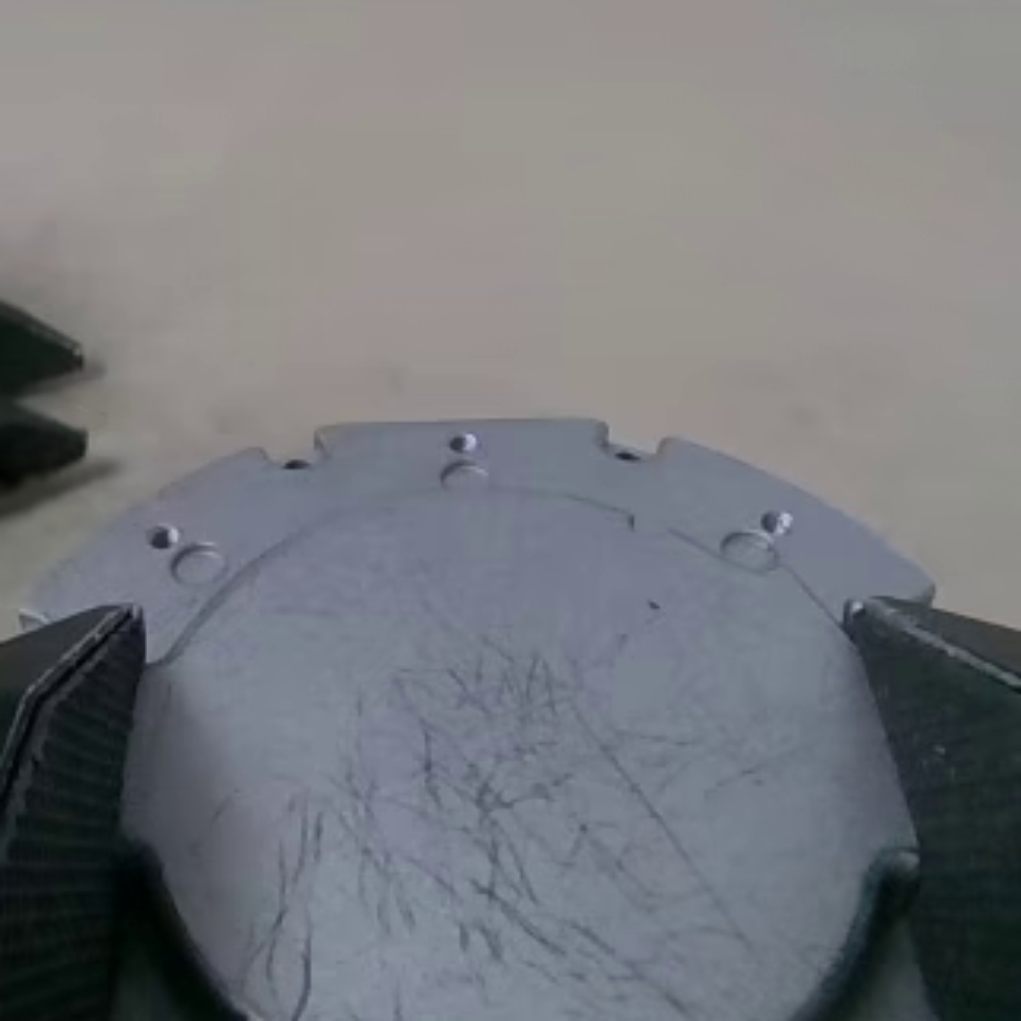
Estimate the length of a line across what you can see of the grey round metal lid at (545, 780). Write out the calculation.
Actual size ~ 5.8 cm
Edge pixels: (128, 780), (892, 780)
Apparent size = 892 - 128 = 764 px
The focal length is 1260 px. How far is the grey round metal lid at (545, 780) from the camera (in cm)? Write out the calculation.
Depth = focal length * actual size / apparent size = 1260 * 5.8 / 764 = 9.6 cm
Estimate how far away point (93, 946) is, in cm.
8.2
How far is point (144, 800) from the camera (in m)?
0.095
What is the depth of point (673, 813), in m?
0.092
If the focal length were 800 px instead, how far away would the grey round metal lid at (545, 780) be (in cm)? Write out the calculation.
Depth = focal length * actual size / apparent size = 800 * 5.8 / 764 = 6.1 cm
